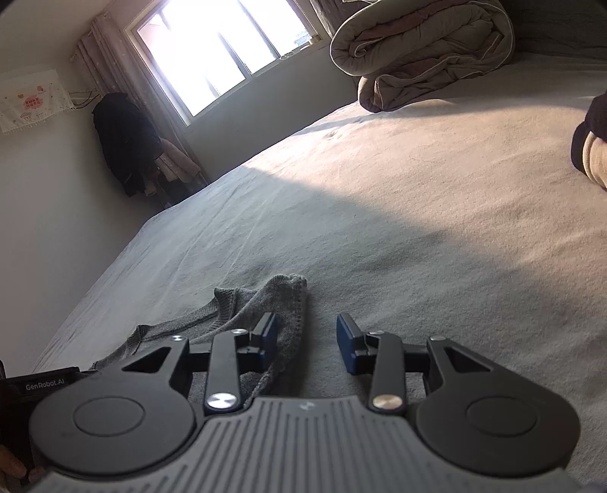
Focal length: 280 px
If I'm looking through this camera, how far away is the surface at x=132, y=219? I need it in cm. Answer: Estimated at 212.6 centimetres.
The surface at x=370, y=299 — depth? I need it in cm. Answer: Close to 17.0 centimetres.
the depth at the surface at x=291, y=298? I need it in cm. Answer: Depth: 18.2 centimetres.
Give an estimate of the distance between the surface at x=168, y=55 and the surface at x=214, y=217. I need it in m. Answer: approx 2.464 metres
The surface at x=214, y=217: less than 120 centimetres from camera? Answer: Yes
